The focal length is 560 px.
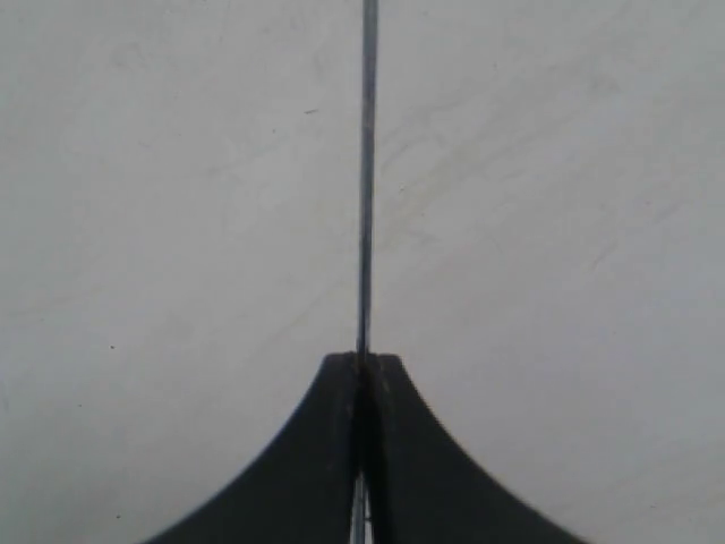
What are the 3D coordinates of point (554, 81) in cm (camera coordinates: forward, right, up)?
(18.6, 6.4, 5.5)

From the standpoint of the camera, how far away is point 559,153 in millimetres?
192

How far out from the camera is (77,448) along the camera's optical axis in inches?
11.37

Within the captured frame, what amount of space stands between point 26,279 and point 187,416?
0.098 metres

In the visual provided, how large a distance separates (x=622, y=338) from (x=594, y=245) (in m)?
0.038

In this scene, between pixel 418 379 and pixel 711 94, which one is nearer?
pixel 711 94

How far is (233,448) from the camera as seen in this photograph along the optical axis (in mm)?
267

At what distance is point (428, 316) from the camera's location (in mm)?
223

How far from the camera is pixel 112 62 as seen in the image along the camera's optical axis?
219mm

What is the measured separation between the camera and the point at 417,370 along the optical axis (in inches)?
9.11

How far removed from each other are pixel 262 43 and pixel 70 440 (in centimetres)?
22.3

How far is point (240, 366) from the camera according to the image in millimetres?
251

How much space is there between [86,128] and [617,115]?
20.2 cm

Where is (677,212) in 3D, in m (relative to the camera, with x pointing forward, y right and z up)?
(0.190, 0.107, 0.012)

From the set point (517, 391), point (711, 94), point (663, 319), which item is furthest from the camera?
point (517, 391)

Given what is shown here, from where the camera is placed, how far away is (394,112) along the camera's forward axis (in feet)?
0.657

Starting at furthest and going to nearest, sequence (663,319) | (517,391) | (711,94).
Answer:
(517,391)
(663,319)
(711,94)

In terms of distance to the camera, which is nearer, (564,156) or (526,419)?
(564,156)

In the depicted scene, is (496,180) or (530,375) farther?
(530,375)

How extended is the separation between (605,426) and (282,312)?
137mm

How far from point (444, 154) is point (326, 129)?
45 mm

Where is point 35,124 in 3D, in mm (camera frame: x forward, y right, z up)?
(234, -135, 51)

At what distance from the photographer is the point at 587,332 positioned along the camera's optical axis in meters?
0.210
